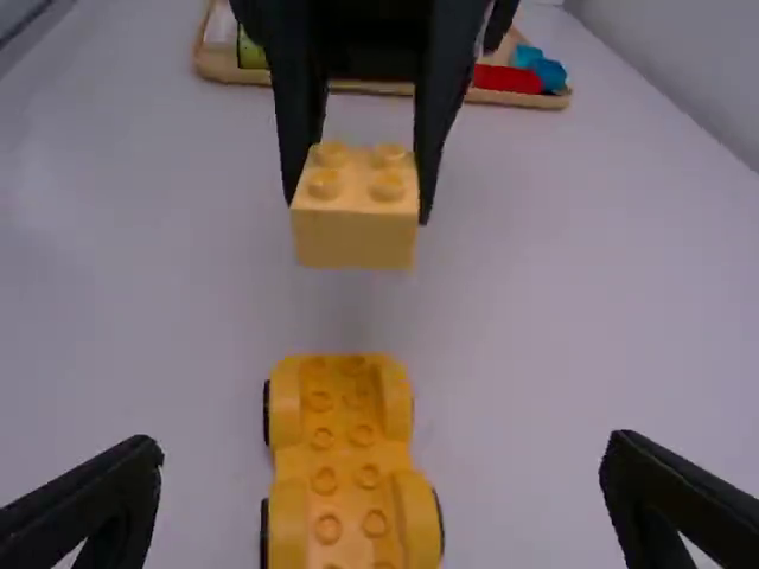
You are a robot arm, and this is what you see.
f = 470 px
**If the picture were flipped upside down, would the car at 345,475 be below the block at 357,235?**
no

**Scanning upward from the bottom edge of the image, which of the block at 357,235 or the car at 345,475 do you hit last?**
the block

